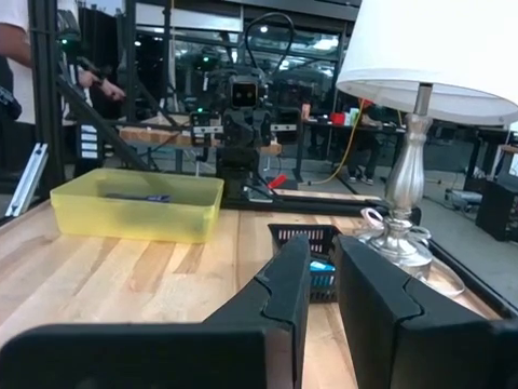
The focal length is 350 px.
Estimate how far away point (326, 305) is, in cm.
44.8
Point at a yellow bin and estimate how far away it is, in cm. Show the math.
Position in the image: (94, 212)
Endpoints: (50, 198), (218, 211)
Size in the image = sqrt((218 - 50)^2 + (211 - 198)^2) = 169 px
Actual size: about 25.0 cm
Distance = focal length * actual size / size in the image = 350 * 25.0 / 169 = 51.8 cm
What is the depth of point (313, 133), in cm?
437.4
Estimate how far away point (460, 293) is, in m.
0.51
